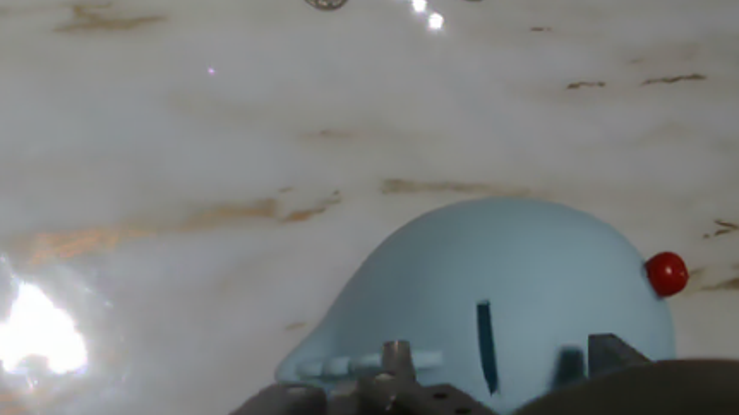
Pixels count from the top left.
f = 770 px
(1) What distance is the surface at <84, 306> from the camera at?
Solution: 29.8 cm
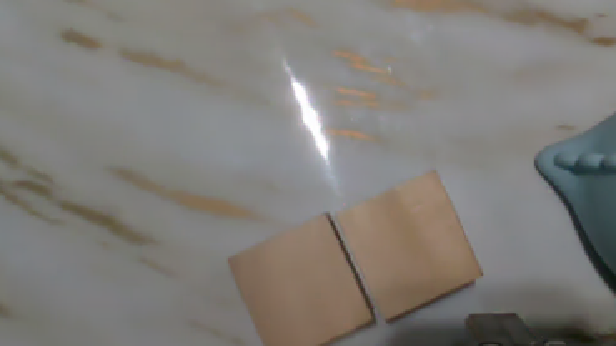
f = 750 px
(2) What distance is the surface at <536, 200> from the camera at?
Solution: 35.8 cm
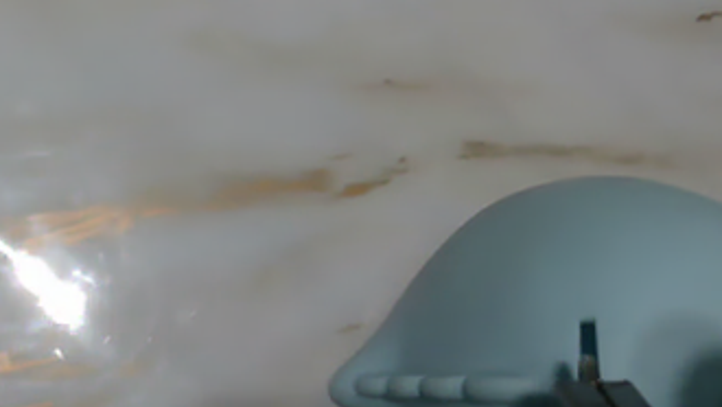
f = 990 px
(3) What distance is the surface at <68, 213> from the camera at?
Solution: 31.7 cm
